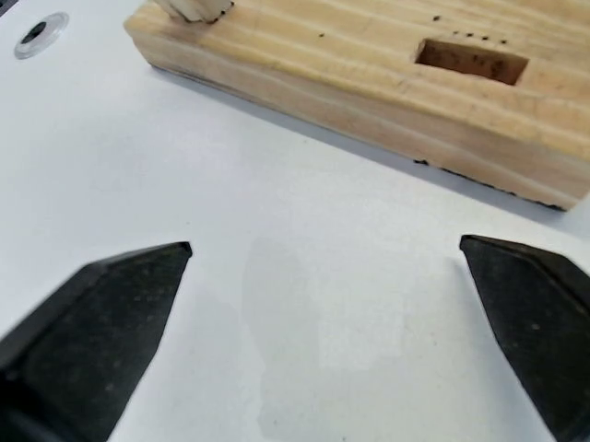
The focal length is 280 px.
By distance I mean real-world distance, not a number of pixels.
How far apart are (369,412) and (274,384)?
35 millimetres

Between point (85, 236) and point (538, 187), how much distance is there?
207mm

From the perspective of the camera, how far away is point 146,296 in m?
0.075

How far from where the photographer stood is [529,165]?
0.097 meters

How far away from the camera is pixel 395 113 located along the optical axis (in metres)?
0.109

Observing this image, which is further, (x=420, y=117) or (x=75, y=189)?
(x=75, y=189)

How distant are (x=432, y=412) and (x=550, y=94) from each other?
11.4 cm

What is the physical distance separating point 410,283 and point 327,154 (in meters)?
0.072

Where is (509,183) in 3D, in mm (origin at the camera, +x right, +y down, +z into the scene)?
(79, -20, 109)

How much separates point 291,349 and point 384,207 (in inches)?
2.77

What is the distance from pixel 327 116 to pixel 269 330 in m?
0.100

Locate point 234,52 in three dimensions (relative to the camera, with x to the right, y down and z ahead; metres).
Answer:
(-0.034, -0.087, 0.133)

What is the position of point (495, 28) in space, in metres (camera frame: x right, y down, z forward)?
(0.074, -0.082, 0.109)

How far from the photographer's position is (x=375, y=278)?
0.112 meters

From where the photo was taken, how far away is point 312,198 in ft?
0.426

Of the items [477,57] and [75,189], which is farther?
[75,189]

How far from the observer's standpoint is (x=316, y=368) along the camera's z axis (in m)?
0.103

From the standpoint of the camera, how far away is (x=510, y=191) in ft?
0.367

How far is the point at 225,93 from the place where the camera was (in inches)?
6.50

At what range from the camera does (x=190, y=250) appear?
95 mm

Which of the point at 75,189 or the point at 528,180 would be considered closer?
the point at 528,180
